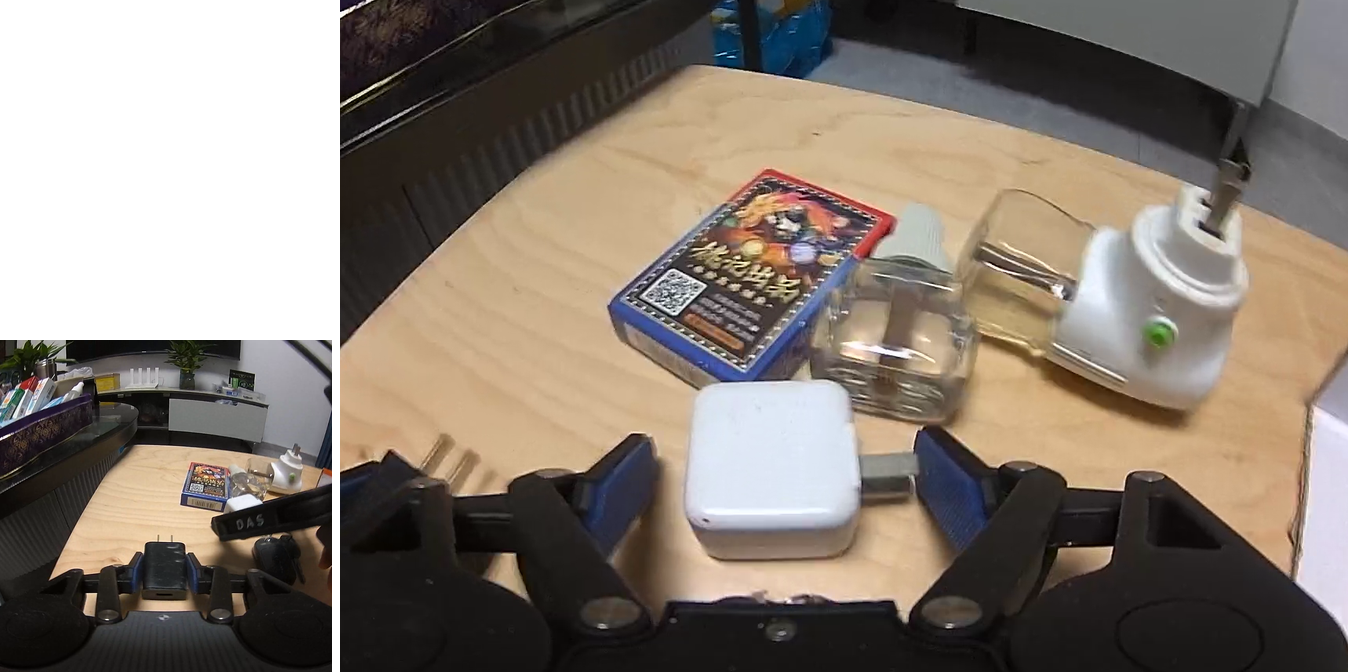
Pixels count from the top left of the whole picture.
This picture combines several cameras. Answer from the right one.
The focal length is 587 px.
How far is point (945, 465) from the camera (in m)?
0.115
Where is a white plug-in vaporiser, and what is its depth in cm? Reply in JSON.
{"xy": [1155, 318], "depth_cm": 13.8}
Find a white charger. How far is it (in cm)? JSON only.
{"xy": [769, 467], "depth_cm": 13.2}
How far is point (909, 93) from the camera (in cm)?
108.7
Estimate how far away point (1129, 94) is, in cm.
109.7
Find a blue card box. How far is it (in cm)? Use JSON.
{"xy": [747, 279], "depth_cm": 18.6}
